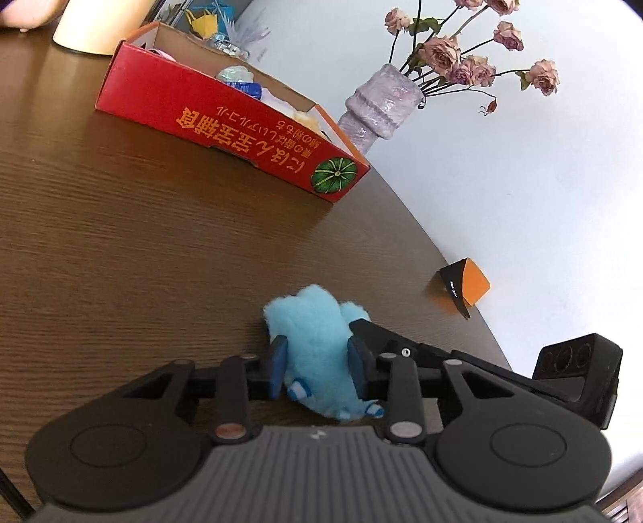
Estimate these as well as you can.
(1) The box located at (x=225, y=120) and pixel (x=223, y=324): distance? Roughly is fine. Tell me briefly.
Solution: About 0.20 m.
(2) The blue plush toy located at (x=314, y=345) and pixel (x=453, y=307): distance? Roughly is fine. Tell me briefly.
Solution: About 0.41 m.
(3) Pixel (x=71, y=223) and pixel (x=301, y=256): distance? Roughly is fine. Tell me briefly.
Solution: About 0.19 m.
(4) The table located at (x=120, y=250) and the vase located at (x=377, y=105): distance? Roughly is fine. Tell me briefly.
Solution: About 0.60 m.
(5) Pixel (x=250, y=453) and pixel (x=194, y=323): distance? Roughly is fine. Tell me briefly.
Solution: About 0.12 m.
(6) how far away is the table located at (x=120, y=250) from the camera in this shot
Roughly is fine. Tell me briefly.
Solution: The camera is 0.14 m from the table located at (x=120, y=250).
